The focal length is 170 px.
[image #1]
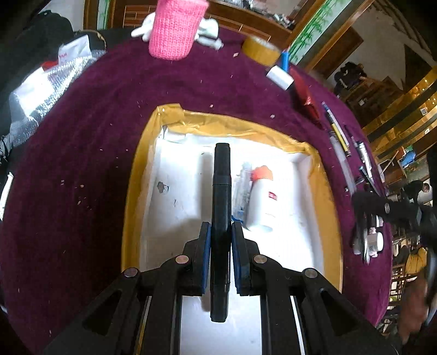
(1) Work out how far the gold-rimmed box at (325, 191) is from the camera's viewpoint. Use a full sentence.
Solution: The distance between the camera and the gold-rimmed box at (325, 191) comes out to 16.6 cm.
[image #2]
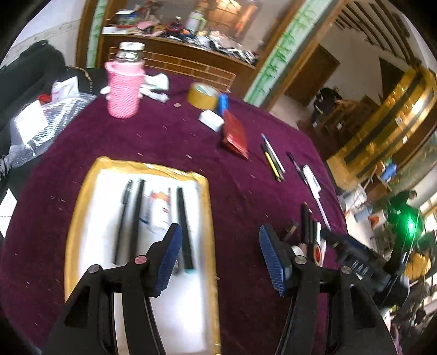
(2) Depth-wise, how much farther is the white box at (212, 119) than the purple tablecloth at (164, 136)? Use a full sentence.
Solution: Subtracting the depth of the purple tablecloth at (164, 136) from that of the white box at (212, 119) gives 7.5 cm.
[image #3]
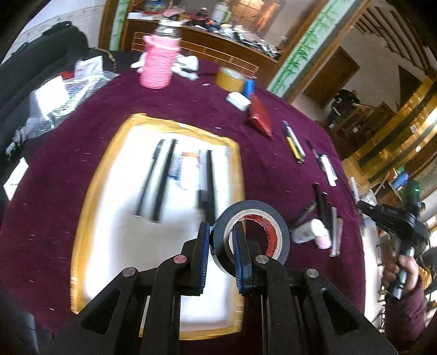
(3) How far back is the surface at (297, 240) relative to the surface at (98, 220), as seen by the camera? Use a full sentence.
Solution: Along the optical axis, the surface at (297, 240) is offset behind the surface at (98, 220) by 11.4 cm.
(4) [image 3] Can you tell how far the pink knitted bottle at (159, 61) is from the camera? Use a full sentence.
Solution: The camera depth at the pink knitted bottle at (159, 61) is 29.1 cm.
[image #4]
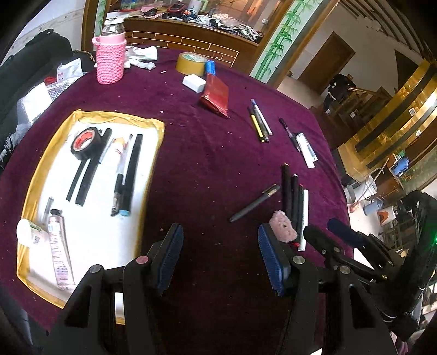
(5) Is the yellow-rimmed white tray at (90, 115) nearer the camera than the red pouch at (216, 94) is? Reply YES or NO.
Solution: YES
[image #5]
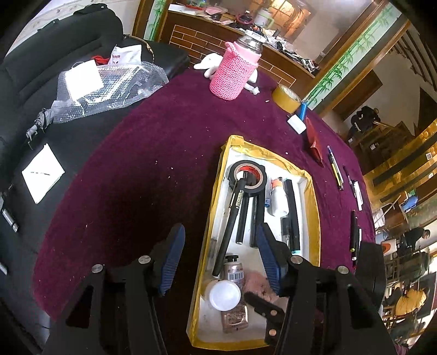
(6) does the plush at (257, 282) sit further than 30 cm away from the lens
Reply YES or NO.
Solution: NO
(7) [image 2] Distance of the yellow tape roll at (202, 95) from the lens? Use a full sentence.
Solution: The range from the camera to the yellow tape roll at (202, 95) is 46.1 cm.
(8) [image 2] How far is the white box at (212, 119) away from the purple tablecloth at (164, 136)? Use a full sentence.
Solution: Measured point to point, the white box at (212, 119) and the purple tablecloth at (164, 136) are 14.8 cm apart.
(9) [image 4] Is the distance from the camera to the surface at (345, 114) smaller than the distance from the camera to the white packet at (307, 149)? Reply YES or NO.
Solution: NO
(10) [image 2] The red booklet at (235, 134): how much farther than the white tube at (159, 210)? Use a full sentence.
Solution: Measured from the camera, the red booklet at (235, 134) sits behind the white tube at (159, 210) by 18.5 cm.
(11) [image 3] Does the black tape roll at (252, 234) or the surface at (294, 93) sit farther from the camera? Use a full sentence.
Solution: Out of the black tape roll at (252, 234) and the surface at (294, 93), the one further from the camera is the surface at (294, 93).
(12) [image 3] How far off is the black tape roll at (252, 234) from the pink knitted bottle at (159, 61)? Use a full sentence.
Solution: Measured point to point, the pink knitted bottle at (159, 61) and the black tape roll at (252, 234) are 41.1 cm apart.
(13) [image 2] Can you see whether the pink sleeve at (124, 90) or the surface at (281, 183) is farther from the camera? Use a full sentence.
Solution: Between the pink sleeve at (124, 90) and the surface at (281, 183), the more distant from the lens is the surface at (281, 183).
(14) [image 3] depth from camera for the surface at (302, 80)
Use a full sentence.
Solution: The distance between the lens and the surface at (302, 80) is 103.7 cm.
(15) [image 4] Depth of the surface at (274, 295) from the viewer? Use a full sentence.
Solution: The distance between the lens and the surface at (274, 295) is 22.5 cm.
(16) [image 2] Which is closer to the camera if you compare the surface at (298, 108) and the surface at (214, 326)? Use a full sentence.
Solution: Checking the surface at (298, 108) against the surface at (214, 326), the one with less depth is the surface at (214, 326).
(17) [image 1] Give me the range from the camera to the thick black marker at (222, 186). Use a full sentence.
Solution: Measured from the camera, the thick black marker at (222, 186) is 12.9 cm away.
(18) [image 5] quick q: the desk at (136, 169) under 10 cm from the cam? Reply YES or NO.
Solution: NO
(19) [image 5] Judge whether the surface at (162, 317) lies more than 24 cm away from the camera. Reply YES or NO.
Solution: NO
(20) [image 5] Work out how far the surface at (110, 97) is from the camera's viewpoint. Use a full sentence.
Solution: The distance from the camera to the surface at (110, 97) is 57.6 cm.
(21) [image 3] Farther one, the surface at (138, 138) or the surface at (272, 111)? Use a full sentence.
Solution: Of the surface at (138, 138) and the surface at (272, 111), the one with the larger depth is the surface at (272, 111).
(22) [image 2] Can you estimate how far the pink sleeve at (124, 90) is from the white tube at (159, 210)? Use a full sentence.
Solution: The segment joining the white tube at (159, 210) and the pink sleeve at (124, 90) has a length of 27.4 cm.
